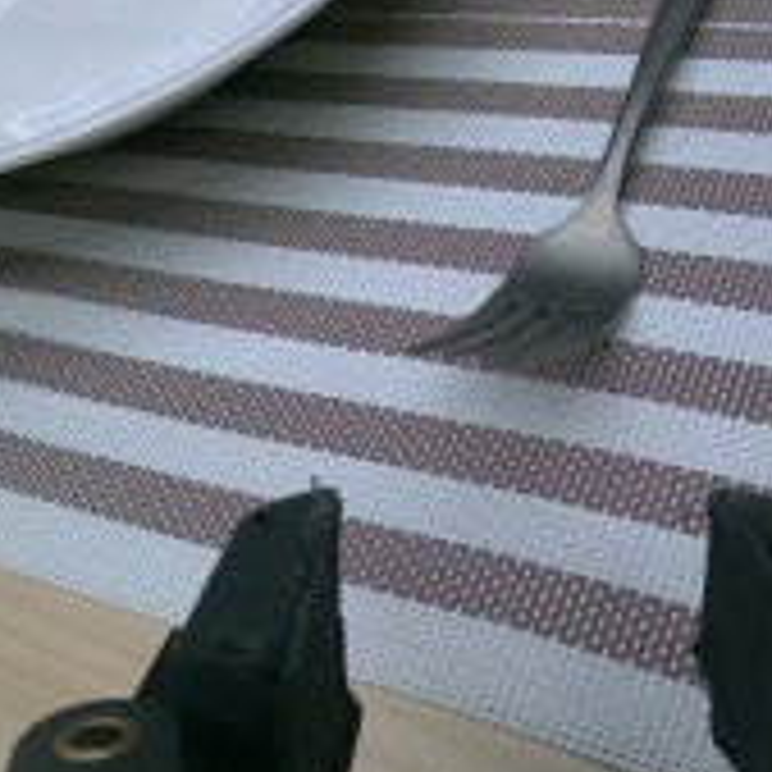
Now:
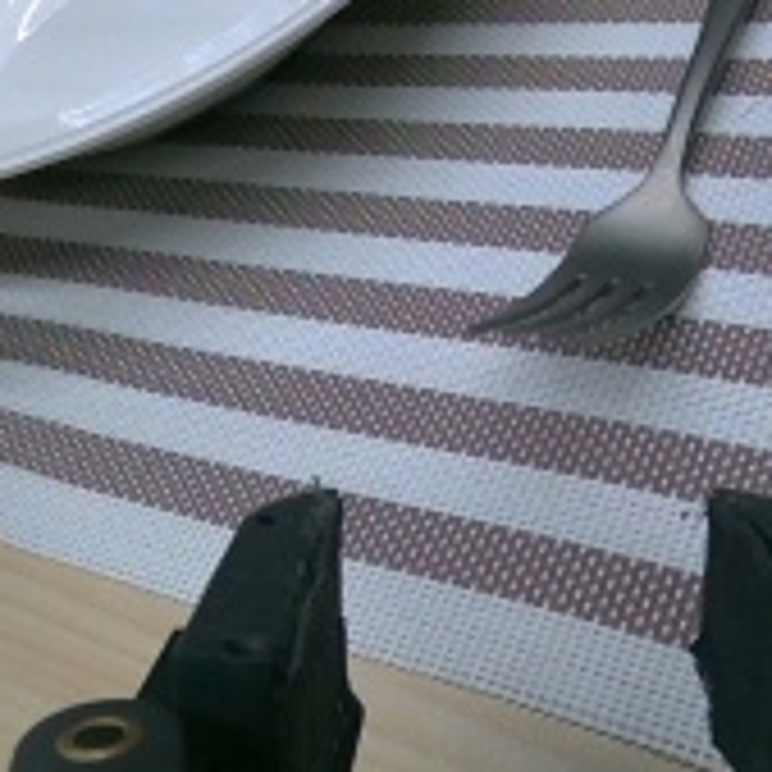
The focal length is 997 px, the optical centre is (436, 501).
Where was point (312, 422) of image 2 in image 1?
[258, 435]
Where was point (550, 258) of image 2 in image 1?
[491, 279]
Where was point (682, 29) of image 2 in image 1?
[621, 61]
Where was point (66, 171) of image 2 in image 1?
[16, 179]
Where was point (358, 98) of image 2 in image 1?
[307, 115]
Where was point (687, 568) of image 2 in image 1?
[616, 582]
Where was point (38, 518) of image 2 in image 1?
out of view
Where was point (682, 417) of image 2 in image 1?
[614, 437]
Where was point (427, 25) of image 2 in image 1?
[376, 45]
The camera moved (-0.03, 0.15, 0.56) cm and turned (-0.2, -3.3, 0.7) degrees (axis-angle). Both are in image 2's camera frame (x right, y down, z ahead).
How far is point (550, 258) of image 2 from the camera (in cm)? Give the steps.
In image 1: (491, 279)
Lens distortion: small
Without the rotation = (491, 279) rotated by (0.2, 3.3, -0.7) degrees = (546, 273)
Shift in y = 273 − 258 = 15 px
Pixels from centre = 273 − 501 = -228 px
Depth = (focal length × move down − pixels from centre × move ahead) ÷ shift = (997 × 0.15 − (-228) × 0.56) ÷ 15 = (149.55 − (-127.68)) ÷ 15 = 277.23 ÷ 15 = 18.5 cm
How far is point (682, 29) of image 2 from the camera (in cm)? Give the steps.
In image 1: (621, 61)
Lens distortion: small
Without the rotation = (621, 61) rotated by (0.2, 3.3, -0.7) degrees = (676, 49)
Shift in y = 49 − 29 = 20 px
Pixels from centre = 49 − 501 = -452 px
Depth = (focal length × move down − pixels from centre × move ahead) ÷ shift = (997 × 0.15 − (-452) × 0.56) ÷ 20 = (149.55 − (-253.12)) ÷ 20 = 402.67 ÷ 20 = 20.1 cm
